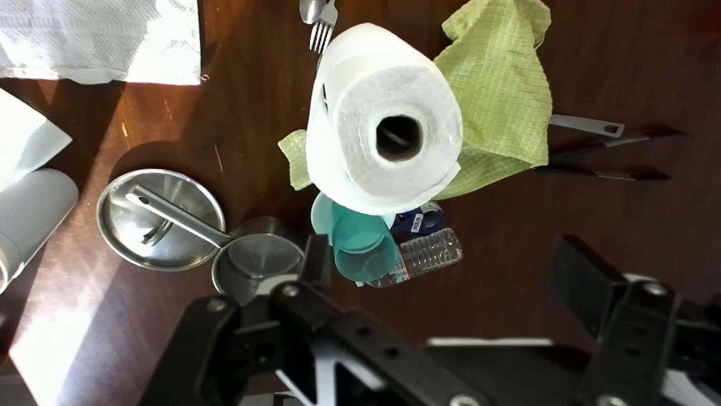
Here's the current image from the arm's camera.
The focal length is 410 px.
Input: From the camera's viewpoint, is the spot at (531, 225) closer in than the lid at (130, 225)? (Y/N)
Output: N.
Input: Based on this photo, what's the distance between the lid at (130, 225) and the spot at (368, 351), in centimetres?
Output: About 68.4 centimetres.
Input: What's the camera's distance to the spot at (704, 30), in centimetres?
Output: About 64.0 centimetres.
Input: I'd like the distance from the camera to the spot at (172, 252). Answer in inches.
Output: About 27.2 inches.
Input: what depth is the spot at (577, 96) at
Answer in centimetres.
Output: About 66.5 centimetres.
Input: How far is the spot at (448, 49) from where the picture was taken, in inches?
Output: About 21.7 inches.
